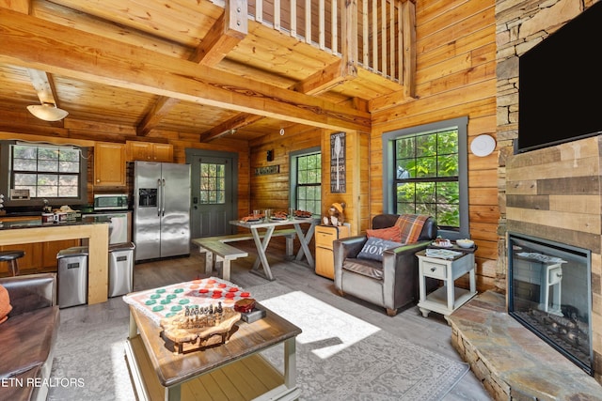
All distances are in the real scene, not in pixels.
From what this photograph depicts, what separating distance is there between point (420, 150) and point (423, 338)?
2345 millimetres

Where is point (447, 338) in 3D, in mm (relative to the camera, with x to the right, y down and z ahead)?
(1210, 1144, 2266)

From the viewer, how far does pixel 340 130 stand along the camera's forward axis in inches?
154

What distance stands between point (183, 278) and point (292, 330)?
3.00 meters

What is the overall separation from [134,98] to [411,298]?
15.0 feet

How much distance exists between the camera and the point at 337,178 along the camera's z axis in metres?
4.30

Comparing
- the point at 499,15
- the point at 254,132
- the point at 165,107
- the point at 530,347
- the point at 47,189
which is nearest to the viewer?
the point at 530,347

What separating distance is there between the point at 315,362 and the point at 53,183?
5.43 meters

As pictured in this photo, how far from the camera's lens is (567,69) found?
1784 mm

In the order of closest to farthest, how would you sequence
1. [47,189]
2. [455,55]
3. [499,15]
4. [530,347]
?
[530,347], [499,15], [455,55], [47,189]

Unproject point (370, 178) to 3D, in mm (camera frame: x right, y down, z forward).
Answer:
(1051, -329, 4164)

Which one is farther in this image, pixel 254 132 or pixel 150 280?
pixel 254 132

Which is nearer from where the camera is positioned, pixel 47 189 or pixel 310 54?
pixel 310 54

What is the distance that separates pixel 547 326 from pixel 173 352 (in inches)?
89.3

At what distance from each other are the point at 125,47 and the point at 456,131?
11.4 ft

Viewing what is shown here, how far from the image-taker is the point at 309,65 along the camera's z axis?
115 inches

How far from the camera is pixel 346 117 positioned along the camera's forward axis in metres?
3.84

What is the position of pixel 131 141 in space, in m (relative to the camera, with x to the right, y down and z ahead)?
(-3.28, -1.14, 5.29)

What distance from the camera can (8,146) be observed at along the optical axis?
4348mm

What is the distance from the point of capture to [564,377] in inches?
56.2

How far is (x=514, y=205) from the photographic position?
2.10 m

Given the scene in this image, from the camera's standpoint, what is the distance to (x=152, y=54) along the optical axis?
2.40 meters

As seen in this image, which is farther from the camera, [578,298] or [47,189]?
[47,189]
